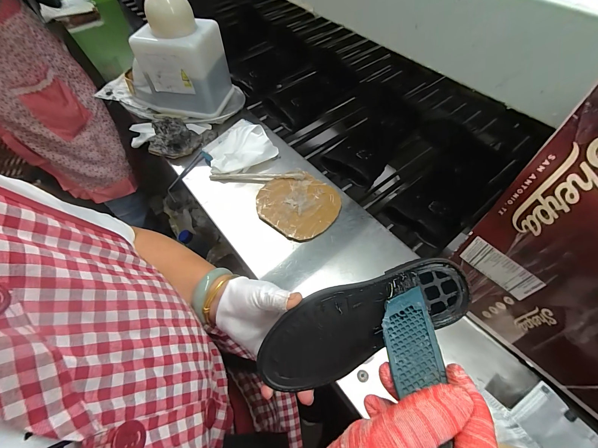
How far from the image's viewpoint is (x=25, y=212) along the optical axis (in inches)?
8.01

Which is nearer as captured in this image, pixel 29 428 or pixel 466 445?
pixel 466 445

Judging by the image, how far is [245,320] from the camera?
0.294m

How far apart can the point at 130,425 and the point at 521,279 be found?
0.404 m

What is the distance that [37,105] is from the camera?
0.720 metres

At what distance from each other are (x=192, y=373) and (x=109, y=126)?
0.965 metres

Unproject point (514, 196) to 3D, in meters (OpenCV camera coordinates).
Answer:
(0.221, -0.029, 0.275)

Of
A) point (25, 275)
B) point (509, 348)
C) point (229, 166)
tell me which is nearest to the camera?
point (25, 275)

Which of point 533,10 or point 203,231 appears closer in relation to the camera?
point 533,10

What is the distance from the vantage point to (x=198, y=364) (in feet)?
0.855

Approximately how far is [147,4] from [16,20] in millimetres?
438

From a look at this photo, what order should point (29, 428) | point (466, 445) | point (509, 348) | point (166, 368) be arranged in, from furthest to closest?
point (509, 348) → point (166, 368) → point (29, 428) → point (466, 445)

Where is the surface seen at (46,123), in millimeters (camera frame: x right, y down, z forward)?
(-712, -283, 757)

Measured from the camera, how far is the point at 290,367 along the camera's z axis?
0.252 metres

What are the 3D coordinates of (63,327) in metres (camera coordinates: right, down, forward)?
(-0.172, 0.075, 0.196)

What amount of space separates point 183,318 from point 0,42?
2.899ft

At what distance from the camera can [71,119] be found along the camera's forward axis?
802mm

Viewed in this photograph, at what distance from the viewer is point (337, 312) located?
0.249 m

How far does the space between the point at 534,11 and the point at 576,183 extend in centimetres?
14.7

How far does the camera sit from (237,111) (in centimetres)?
66.8

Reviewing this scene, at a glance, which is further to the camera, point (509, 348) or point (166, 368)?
point (509, 348)

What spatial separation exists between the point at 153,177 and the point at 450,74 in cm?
147.1

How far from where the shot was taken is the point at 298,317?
252mm
